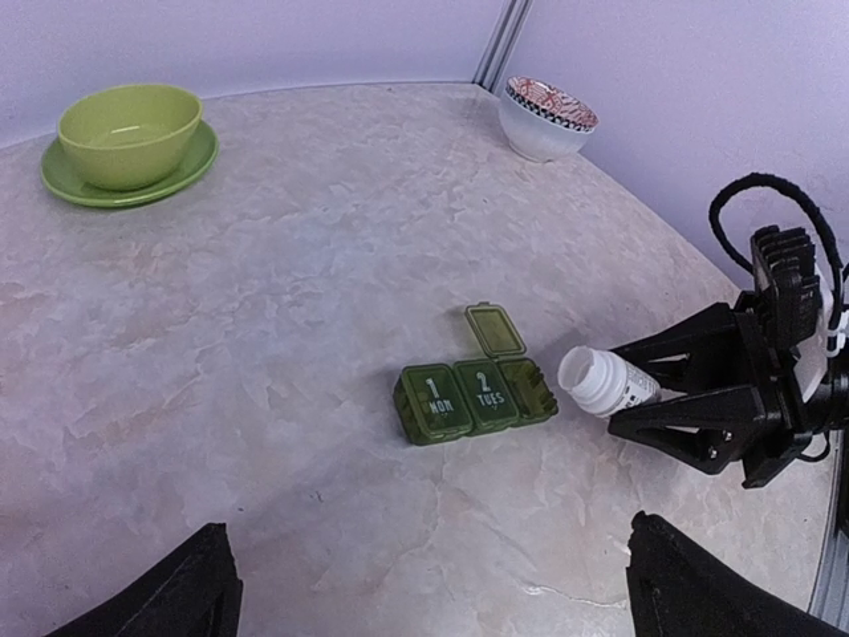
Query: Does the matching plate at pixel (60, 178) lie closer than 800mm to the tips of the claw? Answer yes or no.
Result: Yes
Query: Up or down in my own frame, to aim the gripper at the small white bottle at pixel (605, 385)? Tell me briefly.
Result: It's down.
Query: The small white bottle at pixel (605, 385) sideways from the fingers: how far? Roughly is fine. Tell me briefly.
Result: 88mm to the right, roughly.
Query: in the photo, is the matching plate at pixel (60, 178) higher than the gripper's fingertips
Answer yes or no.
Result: Yes.
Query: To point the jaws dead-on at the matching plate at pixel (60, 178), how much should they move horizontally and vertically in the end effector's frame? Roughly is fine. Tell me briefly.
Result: It's 275mm to the left and 65mm up.
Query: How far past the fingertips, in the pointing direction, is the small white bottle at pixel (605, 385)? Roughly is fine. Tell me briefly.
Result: That'd be 119mm.
